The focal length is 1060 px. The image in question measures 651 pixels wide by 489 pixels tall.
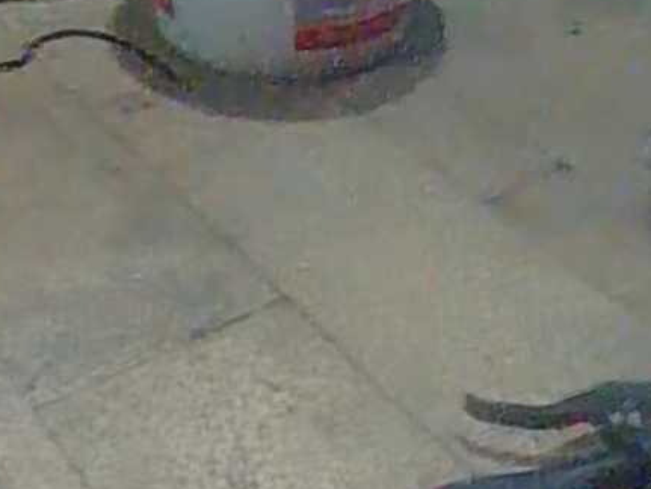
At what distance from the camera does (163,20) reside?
1048mm

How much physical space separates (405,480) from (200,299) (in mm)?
206

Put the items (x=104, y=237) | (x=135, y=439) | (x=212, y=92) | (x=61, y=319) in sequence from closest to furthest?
1. (x=135, y=439)
2. (x=61, y=319)
3. (x=104, y=237)
4. (x=212, y=92)

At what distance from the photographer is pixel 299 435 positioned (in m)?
0.66

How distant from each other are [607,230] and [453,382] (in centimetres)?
24.7

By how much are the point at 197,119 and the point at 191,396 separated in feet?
1.15

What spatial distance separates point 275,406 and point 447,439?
11.1cm

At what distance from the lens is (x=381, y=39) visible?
3.485 ft

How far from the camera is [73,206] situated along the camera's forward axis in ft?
2.75

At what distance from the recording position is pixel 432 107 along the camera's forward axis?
39.58 inches

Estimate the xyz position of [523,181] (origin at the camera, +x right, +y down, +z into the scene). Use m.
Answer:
(0.169, -0.053, 0.915)

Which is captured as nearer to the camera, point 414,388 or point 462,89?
point 414,388

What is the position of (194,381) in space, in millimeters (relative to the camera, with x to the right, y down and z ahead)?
(-87, 90, 690)

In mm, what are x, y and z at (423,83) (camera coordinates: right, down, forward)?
(94, -155, 1031)

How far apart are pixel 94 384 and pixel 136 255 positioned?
140mm

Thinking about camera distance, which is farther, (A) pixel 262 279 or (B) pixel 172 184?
(B) pixel 172 184

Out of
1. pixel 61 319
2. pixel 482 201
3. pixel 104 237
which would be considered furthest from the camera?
pixel 482 201

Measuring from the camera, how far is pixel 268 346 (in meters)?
0.72

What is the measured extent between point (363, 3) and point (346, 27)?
0.096ft

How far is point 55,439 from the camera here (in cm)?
64.7

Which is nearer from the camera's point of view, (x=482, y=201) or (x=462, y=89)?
(x=482, y=201)

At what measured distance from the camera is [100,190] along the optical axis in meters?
0.86

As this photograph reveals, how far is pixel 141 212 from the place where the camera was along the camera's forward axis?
839 mm
